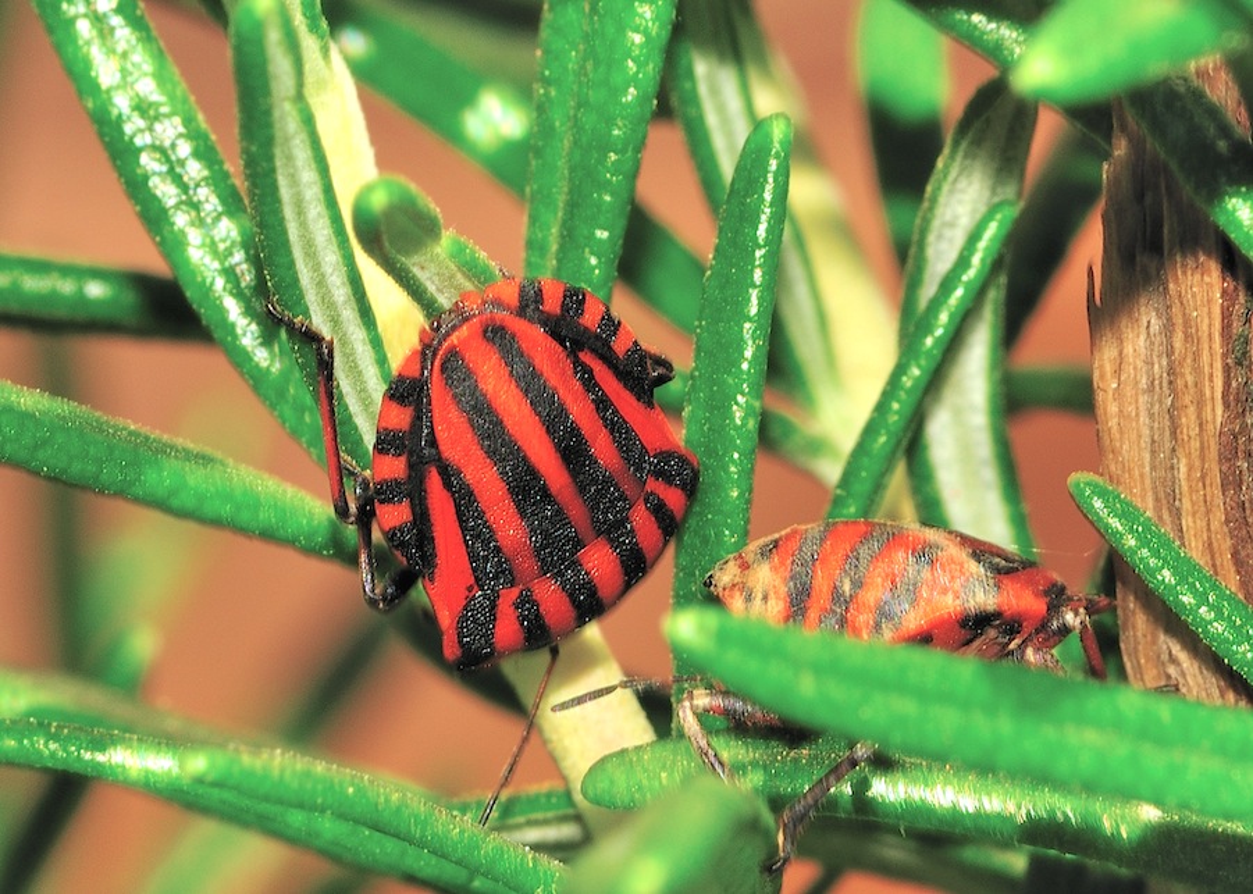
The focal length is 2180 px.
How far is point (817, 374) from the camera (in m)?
0.07
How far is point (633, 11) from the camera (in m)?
0.06
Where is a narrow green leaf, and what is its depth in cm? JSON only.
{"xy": [732, 353], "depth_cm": 5.6}
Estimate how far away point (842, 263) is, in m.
0.08
